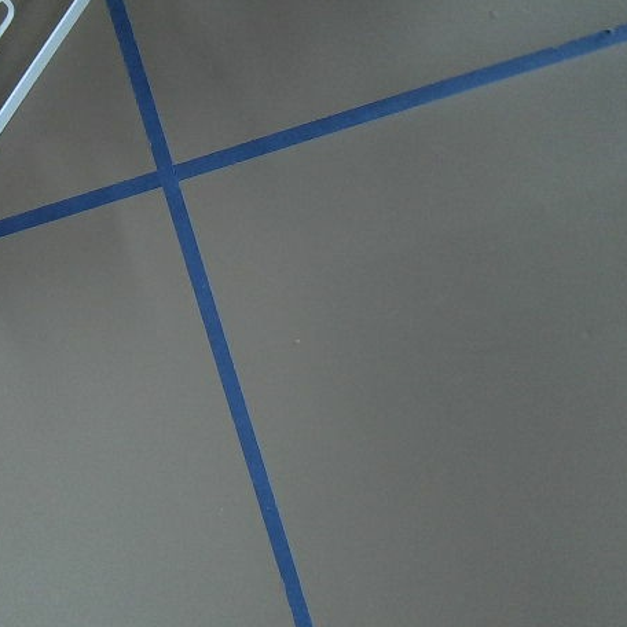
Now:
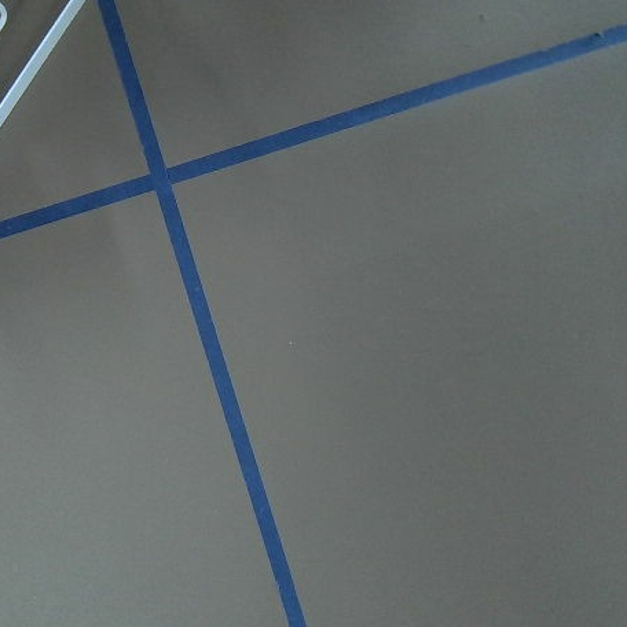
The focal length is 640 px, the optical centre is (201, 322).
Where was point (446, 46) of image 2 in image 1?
[455, 42]
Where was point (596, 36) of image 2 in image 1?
[606, 33]
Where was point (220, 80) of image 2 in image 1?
[228, 77]
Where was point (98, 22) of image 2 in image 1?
[105, 20]
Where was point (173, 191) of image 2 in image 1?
[180, 188]
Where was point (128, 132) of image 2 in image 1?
[135, 129]
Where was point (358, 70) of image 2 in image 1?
[366, 67]
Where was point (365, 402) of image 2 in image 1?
[372, 400]
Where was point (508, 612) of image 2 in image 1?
[515, 613]
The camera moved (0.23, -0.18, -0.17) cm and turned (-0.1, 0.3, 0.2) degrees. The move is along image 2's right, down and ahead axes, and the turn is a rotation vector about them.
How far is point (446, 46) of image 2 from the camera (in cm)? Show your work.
In image 1: (455, 42)
Lens distortion: small
With the camera's turn undone = (455, 42) rotated by (0.1, -0.3, -0.2) degrees = (450, 40)
Shift in y = 40 − 46 = -6 px, too small to triangulate
Estimated depth ≈ 37.3 cm
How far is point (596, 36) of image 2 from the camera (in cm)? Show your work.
In image 1: (606, 33)
Lens distortion: small
With the camera's turn undone = (606, 33) rotated by (0.1, -0.3, -0.2) degrees = (601, 31)
Shift in x = 601 − 596 = 5 px, too small to triangulate
Estimated depth ≈ 36.9 cm
